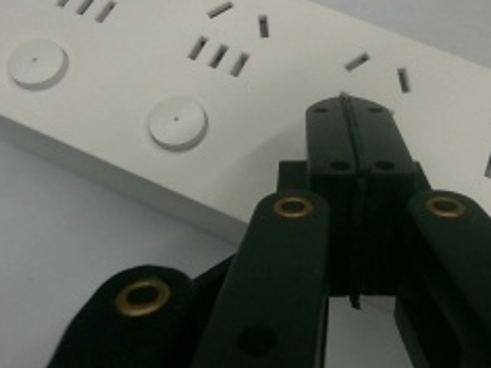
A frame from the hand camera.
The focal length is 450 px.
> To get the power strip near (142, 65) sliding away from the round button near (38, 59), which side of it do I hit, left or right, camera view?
left
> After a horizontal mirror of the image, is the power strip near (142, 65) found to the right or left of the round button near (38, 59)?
left
